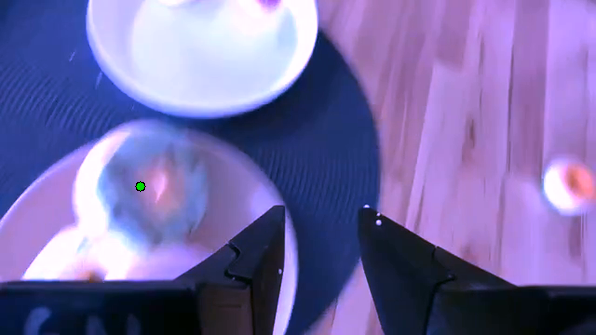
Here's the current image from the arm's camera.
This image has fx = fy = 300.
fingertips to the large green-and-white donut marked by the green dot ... 0.127 m.
